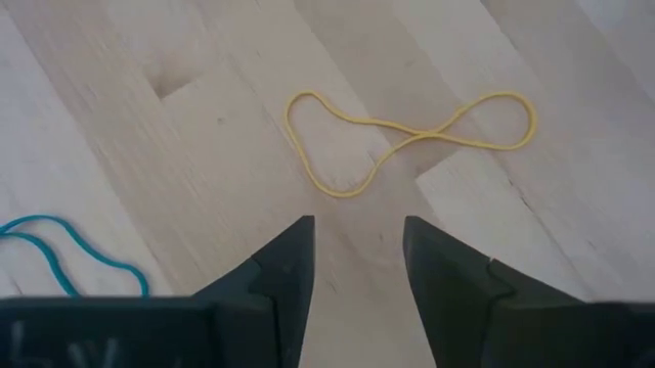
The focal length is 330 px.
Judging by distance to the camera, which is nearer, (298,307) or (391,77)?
(298,307)

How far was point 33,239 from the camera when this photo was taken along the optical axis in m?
0.18

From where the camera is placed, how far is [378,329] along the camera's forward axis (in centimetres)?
17.6

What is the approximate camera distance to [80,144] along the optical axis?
0.18m

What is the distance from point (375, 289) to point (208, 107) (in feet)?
0.45

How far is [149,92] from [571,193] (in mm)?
244

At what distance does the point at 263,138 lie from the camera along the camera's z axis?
18.5cm

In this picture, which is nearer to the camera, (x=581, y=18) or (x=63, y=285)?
(x=63, y=285)

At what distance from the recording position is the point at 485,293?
0.06 meters

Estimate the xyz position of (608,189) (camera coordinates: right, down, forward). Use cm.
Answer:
(15.9, 0.4, 18.6)

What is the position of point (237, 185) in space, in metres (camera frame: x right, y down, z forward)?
(-0.048, 0.001, 0.182)

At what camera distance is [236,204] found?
18.1cm

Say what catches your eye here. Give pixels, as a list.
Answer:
- yellow rubber band (410, 130)

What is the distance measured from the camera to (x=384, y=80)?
7.46 inches

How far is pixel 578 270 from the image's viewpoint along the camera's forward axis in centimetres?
18.1

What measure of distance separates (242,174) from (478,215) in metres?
0.13

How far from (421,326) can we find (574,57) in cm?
17.8

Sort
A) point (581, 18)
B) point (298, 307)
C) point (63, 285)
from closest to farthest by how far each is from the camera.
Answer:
point (298, 307)
point (63, 285)
point (581, 18)
